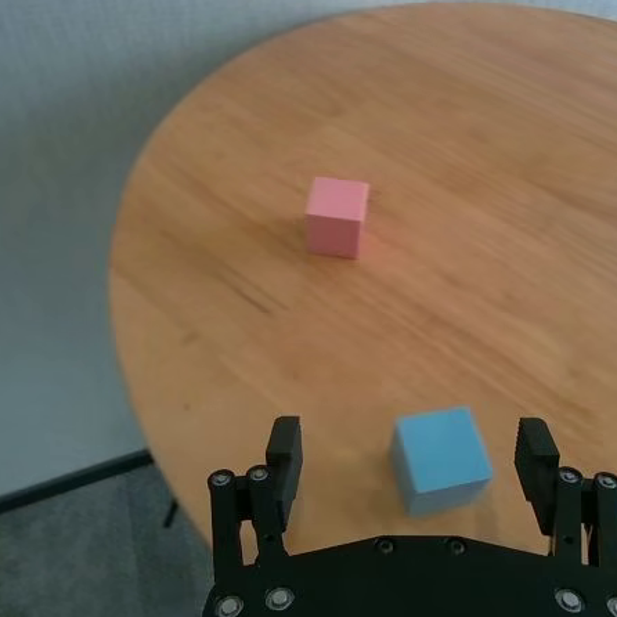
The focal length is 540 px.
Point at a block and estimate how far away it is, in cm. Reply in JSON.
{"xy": [439, 453], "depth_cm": 20.2}
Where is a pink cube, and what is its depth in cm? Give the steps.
Location: (336, 201)
Endpoints: (330, 255), (340, 180)
Size in the image = √((340 − 330)² + (255 − 180)²) = 76 px
Physical size ≈ 4.2 cm
Distance from the camera = focal length × physical size ÷ size in the image = 540 × 4.2 ÷ 76 = 29.8 cm
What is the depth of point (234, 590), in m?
0.10
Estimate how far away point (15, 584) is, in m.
0.83
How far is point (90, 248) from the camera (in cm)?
58.6
